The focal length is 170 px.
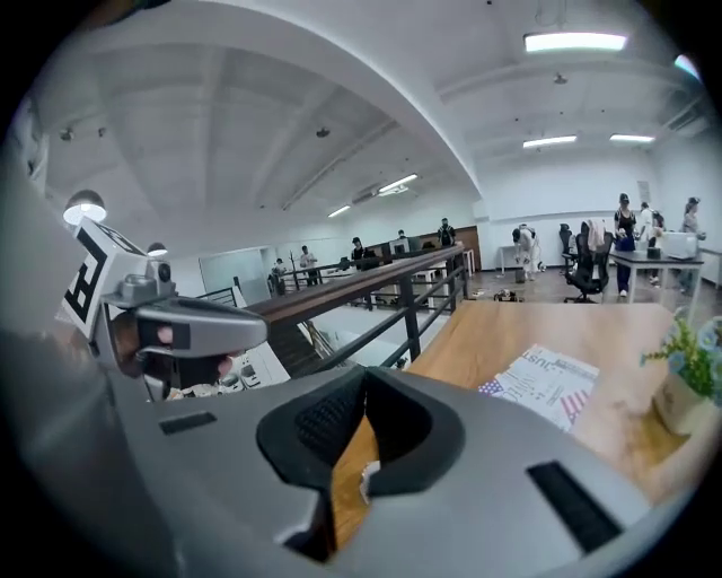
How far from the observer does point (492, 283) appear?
10.348 feet

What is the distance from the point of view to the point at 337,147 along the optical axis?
3.028 meters

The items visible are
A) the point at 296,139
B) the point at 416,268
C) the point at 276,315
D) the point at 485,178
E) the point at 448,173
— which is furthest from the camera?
the point at 448,173

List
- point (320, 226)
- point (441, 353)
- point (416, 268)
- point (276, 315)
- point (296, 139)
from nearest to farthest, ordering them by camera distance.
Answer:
point (276, 315) → point (441, 353) → point (416, 268) → point (296, 139) → point (320, 226)

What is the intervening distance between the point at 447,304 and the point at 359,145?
11.559ft

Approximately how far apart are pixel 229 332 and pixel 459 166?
2.978 metres

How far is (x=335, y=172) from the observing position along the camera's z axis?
394.2 cm

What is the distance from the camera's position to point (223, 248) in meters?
4.422

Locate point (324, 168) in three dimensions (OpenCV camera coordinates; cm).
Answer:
(-101.2, -285.6, 363.3)

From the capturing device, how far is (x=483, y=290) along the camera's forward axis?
2891 millimetres

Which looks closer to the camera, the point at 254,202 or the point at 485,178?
the point at 485,178

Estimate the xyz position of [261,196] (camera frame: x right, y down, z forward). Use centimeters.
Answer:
(-331.4, -279.0, 453.2)

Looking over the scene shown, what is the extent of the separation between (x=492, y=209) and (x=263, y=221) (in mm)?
7181

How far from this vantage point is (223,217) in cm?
430.7

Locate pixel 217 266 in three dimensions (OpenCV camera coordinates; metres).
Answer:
(-4.951, -0.592, 4.576)

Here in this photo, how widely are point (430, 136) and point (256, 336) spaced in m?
2.046

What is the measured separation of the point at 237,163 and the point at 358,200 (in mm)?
3659

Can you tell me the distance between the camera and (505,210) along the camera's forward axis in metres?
3.428

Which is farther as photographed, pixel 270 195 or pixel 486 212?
pixel 270 195

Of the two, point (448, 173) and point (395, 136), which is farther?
point (448, 173)

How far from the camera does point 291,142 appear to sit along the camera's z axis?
2.585m

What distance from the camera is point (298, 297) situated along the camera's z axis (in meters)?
0.415

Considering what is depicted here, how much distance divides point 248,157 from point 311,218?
332.2 cm
